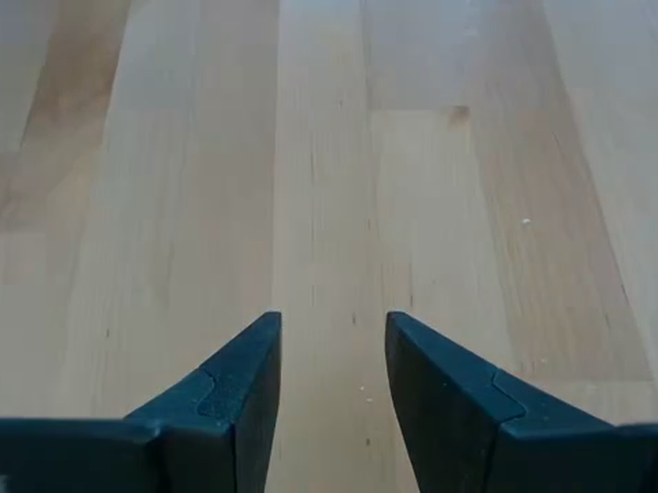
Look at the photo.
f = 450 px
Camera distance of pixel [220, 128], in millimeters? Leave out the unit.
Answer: 225
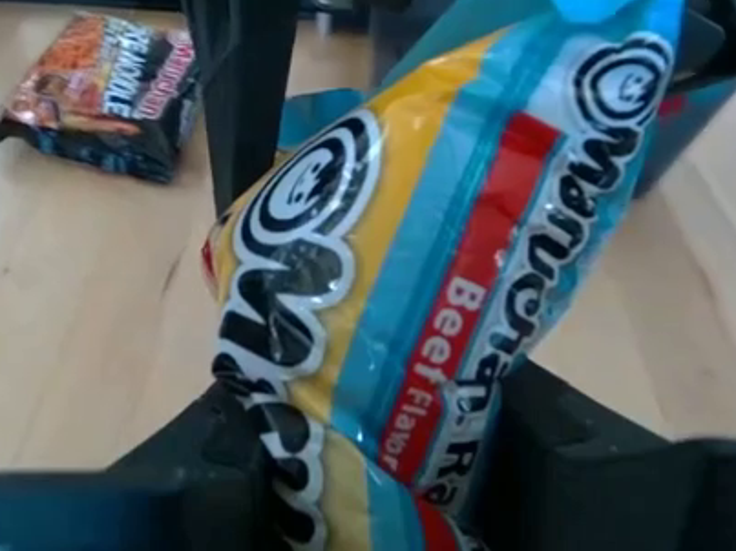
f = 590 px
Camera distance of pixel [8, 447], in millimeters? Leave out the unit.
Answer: 229
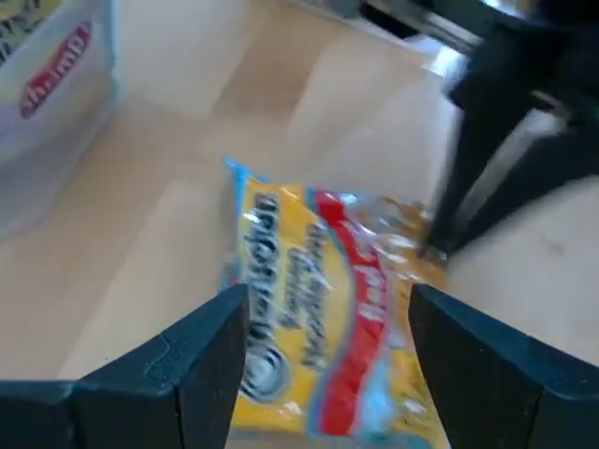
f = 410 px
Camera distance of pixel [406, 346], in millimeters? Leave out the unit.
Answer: 173
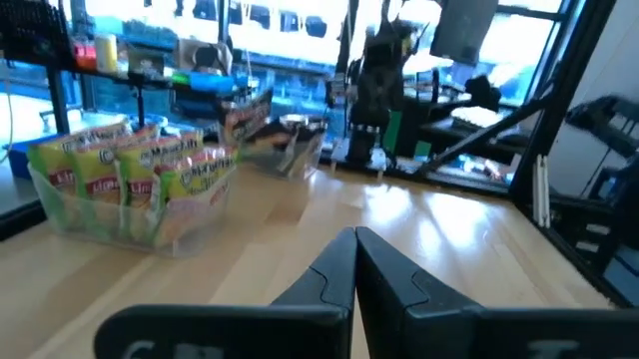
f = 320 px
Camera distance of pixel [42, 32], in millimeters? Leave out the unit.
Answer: 1809
